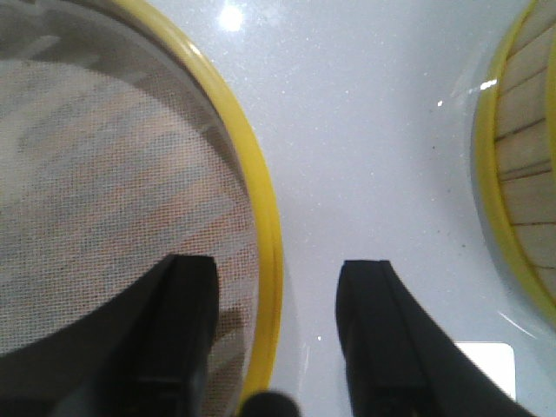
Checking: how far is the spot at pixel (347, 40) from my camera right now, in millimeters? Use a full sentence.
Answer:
The spot at pixel (347, 40) sits 201 millimeters from the camera.
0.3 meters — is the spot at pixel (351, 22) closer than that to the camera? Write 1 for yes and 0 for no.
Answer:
1
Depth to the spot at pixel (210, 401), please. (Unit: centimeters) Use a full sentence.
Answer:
The camera is separated from the spot at pixel (210, 401) by 15.9 centimeters.
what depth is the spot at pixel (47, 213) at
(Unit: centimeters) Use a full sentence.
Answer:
The distance between the lens and the spot at pixel (47, 213) is 16.5 centimeters.
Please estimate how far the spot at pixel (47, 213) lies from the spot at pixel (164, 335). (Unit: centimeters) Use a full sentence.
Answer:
The real-world distance between the spot at pixel (47, 213) and the spot at pixel (164, 335) is approximately 10.7 centimeters.
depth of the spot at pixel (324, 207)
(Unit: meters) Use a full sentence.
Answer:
The camera is separated from the spot at pixel (324, 207) by 0.192 meters.
